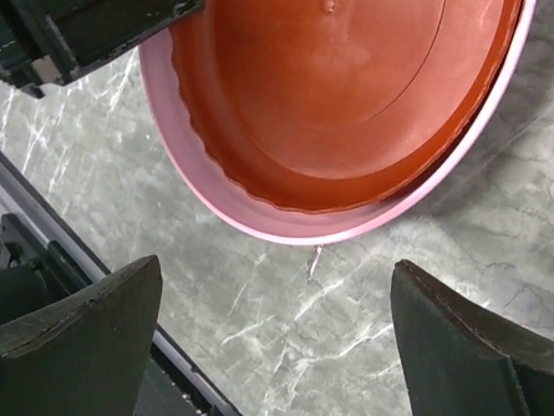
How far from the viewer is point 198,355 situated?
0.313 meters

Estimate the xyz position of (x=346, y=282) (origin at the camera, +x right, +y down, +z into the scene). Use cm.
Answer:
(3.2, 3.5, 22.8)

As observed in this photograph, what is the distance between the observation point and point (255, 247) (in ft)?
0.872

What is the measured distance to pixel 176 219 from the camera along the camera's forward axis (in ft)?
1.020

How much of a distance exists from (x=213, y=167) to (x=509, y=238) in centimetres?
13.9

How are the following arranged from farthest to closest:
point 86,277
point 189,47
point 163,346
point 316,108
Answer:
point 86,277
point 163,346
point 189,47
point 316,108

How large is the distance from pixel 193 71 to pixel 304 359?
0.160 meters

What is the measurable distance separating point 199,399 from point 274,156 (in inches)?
7.15

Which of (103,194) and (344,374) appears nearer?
(344,374)

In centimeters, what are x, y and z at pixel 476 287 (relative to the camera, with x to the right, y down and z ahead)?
(7.7, 3.1, 18.6)

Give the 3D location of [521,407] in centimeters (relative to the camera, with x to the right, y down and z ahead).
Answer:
(3.2, 2.6, 6.3)

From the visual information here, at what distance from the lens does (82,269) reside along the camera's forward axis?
0.412 meters

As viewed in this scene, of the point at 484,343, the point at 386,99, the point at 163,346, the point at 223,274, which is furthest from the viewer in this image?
the point at 163,346

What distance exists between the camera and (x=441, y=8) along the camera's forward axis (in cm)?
17.6

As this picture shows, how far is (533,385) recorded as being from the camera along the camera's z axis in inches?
2.38

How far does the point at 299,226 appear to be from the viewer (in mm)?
204

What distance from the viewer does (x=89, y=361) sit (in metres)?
0.101

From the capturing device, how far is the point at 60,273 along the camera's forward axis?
422 millimetres

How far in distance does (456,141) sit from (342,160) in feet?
0.193

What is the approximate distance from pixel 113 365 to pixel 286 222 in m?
0.111

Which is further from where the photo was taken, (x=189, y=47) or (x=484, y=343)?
(x=189, y=47)

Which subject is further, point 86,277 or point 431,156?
point 86,277

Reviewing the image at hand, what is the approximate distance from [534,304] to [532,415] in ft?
0.419
